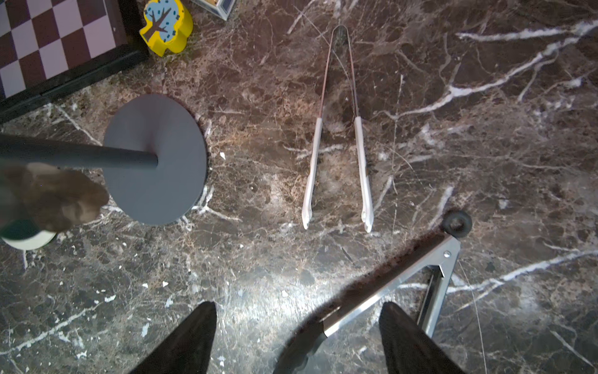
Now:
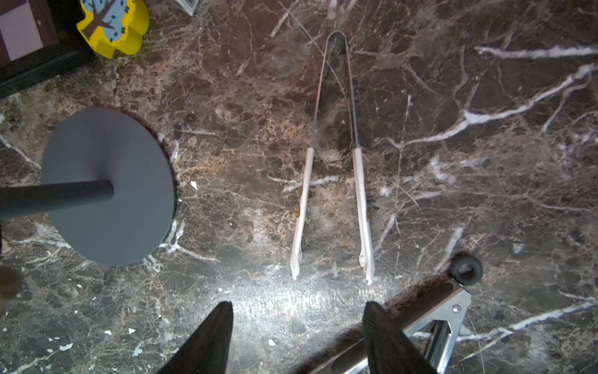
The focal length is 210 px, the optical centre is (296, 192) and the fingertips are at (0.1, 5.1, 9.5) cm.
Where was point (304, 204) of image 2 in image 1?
[313, 166]
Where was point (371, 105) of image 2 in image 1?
[370, 84]
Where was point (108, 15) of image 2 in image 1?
[164, 22]
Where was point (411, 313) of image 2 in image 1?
[407, 261]
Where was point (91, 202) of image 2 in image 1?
[142, 167]
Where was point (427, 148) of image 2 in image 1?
[418, 118]
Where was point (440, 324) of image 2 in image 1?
[435, 274]
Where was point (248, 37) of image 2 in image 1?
[269, 35]
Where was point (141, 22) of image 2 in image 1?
[187, 27]
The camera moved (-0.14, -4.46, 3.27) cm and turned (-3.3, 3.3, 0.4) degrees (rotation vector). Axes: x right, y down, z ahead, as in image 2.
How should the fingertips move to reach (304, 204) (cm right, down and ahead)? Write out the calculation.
Match in image 1: (313, 166)
Lens distortion: small
Without the rotation = (313, 166) rotated by (3.3, -3.3, -0.4) degrees = (301, 154)
Parallax in y = 154 − 204 = -50 px
Pixels from centre = 154 − 192 = -38 px
Depth = (focal length × move down − pixels from centre × move ahead) ÷ parallax = (210 × (-4.46) − (-38) × 3.27) ÷ (-50) = (-936.6 − (-124.26)) ÷ (-50) = -812.34 ÷ (-50) = 16.2 cm
Right of the camera = (x − centre x) × depth ÷ focal length = (304 − 296) × 16.2 ÷ 210 = 0.6 cm
Down from the camera = (y − centre y) × depth ÷ focal length = (204 − 192) × 16.2 ÷ 210 = 0.9 cm
Offset = (right, down, depth) − fingertips = (0.6, 0.9, 16.2) − (0.1, 5.1, 9.5) = (0.5, -4.2, 6.7) cm
Between the fingers? no
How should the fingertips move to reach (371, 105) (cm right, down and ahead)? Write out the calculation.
Match in image 1: (370, 84)
Lens distortion: small, but non-square pixels can throw off triangulation
Estimated depth ≈ 16.9 cm
Right of the camera ≈ 6.1 cm
Down from the camera ≈ -6.5 cm
Offset = (right, down, depth) − fingertips = (6.1, -6.5, 16.9) − (0.1, 5.1, 9.5) = (6.0, -11.6, 7.4) cm
Between the fingers? no
